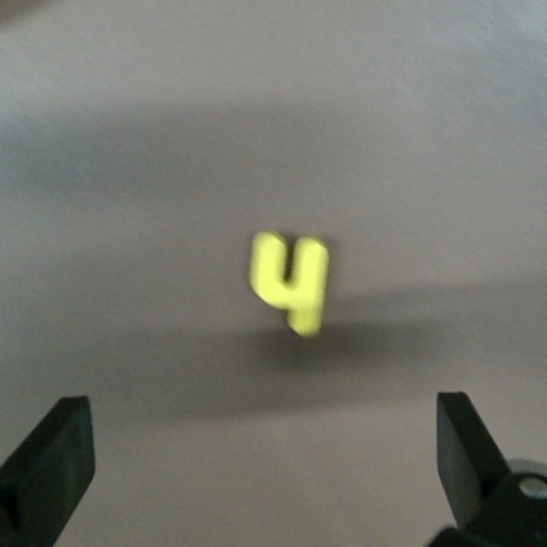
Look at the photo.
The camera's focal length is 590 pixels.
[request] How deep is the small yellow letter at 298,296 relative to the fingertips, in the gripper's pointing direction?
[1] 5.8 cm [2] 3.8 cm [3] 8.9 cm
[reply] [2]
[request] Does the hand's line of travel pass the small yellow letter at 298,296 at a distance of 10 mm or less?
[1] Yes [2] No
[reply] [2]
